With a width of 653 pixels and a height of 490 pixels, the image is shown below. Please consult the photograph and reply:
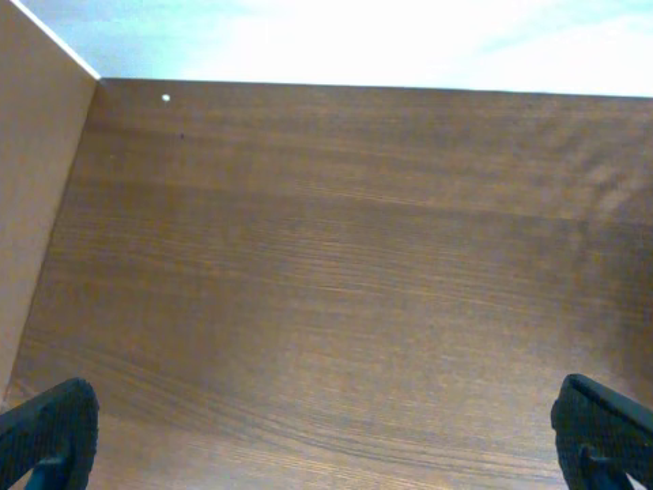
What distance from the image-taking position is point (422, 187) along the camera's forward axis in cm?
50.1

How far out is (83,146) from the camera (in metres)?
0.600

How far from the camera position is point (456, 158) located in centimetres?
50.2

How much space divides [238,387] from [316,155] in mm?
279

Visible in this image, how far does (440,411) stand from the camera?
0.437 m

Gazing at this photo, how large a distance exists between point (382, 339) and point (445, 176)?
196mm

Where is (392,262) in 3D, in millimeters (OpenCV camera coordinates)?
(73, 19, 485)

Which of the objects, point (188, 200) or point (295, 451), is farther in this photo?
point (188, 200)

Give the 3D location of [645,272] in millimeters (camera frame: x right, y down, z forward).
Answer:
(325, 28, 435)

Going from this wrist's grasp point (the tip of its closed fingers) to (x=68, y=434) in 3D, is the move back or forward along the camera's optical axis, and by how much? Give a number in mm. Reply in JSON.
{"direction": "back", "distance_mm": 18}

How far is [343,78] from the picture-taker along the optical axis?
54.1 cm

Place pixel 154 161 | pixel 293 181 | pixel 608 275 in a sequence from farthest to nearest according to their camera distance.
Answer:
pixel 154 161 > pixel 293 181 > pixel 608 275

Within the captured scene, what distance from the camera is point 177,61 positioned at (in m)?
0.560

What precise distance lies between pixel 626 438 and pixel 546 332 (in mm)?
413

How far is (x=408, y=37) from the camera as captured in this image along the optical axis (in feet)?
1.487

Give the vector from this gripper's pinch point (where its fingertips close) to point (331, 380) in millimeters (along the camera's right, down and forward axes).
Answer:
(3, 108, 369)

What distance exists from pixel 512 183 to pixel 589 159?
88 millimetres

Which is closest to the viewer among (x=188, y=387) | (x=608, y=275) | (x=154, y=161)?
(x=608, y=275)

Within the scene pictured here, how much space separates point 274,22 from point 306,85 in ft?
0.354

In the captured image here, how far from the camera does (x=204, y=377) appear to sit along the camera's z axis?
48.9 centimetres

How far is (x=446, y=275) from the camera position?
1.543 feet

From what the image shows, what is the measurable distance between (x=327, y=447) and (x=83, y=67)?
57.0 centimetres

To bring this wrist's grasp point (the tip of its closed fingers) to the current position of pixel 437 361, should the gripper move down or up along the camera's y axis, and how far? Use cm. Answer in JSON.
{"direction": "down", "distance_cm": 8.6}

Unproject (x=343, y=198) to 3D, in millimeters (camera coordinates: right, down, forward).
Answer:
(20, -54, 514)

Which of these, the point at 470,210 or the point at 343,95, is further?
the point at 343,95

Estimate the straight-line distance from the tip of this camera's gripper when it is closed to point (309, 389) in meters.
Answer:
0.389
